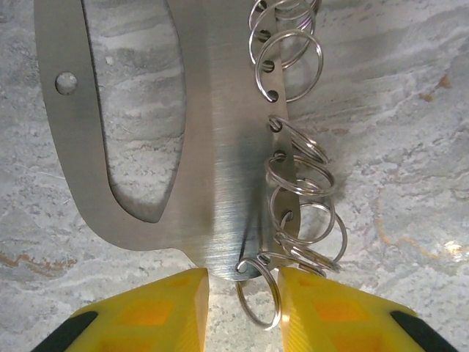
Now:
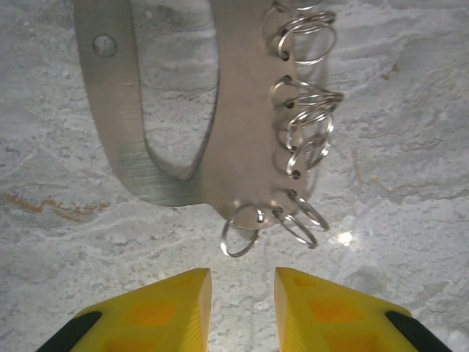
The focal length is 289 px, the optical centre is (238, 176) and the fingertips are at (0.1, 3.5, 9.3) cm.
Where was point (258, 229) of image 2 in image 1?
[242, 283]
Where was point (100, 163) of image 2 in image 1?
[67, 219]
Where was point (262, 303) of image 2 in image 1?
out of view
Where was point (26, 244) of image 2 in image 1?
[6, 295]
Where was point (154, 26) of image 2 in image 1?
[115, 72]
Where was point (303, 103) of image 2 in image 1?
[297, 144]
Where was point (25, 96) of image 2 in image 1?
[0, 156]
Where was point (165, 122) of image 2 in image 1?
[130, 176]
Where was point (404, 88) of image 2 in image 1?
[459, 110]
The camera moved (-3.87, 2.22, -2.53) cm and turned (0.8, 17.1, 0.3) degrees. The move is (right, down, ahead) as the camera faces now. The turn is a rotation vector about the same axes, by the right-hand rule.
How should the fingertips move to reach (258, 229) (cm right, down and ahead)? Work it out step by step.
In image 1: (242, 283)
Lens distortion: small
With the camera's turn undone = (242, 283) rotated by (-0.8, -17.1, -0.3) degrees = (154, 292)
Shift in x = 154 − 258 = -104 px
Pixels from centre = 154 − 238 = -84 px
Depth = (focal length × move right − pixels from centre × move ahead) ÷ shift = (289 × (-3.87) − (-84) × (-2.53)) ÷ (-104) = (-1118.43 − 212.52) ÷ (-104) = -1330.95 ÷ (-104) = 12.8 cm
Right of the camera = (x − centre x) × depth ÷ focal length = (258 − 238) × 12.8 ÷ 289 = 0.9 cm
Down from the camera = (y − centre y) × depth ÷ focal length = (229 − 176) × 12.8 ÷ 289 = 2.3 cm
Offset = (right, down, depth) − fingertips = (0.9, 2.3, 12.8) − (0.1, 3.5, 9.3) = (0.8, -1.2, 3.5) cm
Would closing now pinch that exact spot? no
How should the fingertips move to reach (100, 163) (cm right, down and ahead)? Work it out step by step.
In image 1: (67, 219)
Lens distortion: small
With the camera's turn undone = (67, 219) rotated by (-0.8, -17.1, -0.3) degrees = (-80, 237)
Shift in x = -80 − 100 = -180 px
Pixels from centre = -80 − 238 = -318 px
Depth = (focal length × move right − pixels from centre × move ahead) ÷ shift = (289 × (-3.87) − (-318) × (-2.53)) ÷ (-180) = (-1118.43 − 804.54) ÷ (-180) = -1922.97 ÷ (-180) = 10.7 cm
Right of the camera = (x − centre x) × depth ÷ focal length = (100 − 238) × 10.7 ÷ 289 = -5.1 cm
Down from the camera = (y − centre y) × depth ÷ focal length = (163 − 176) × 10.7 ÷ 289 = -0.5 cm
Offset = (right, down, depth) − fingertips = (-5.1, -0.5, 10.7) − (0.1, 3.5, 9.3) = (-5.2, -4.0, 1.4) cm
Would closing now pinch that exact spot? no
